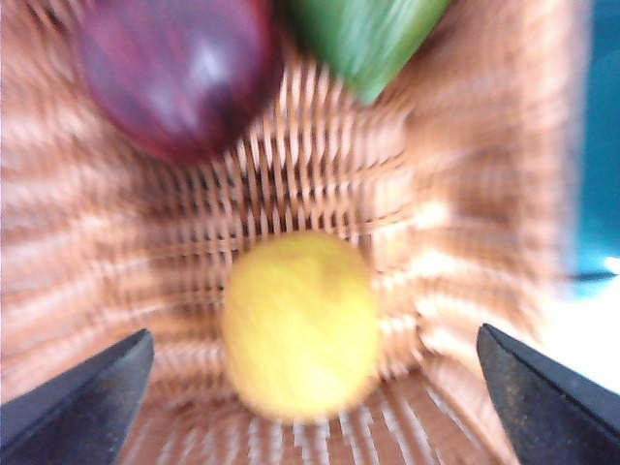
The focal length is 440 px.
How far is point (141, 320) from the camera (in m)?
0.192
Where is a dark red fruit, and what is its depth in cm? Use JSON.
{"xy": [179, 73], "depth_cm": 11.3}
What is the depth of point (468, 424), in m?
0.170
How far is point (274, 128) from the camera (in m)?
0.173
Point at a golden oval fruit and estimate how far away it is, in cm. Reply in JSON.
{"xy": [301, 325], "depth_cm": 14.0}
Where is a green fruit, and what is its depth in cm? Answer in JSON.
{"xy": [363, 33], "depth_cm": 12.3}
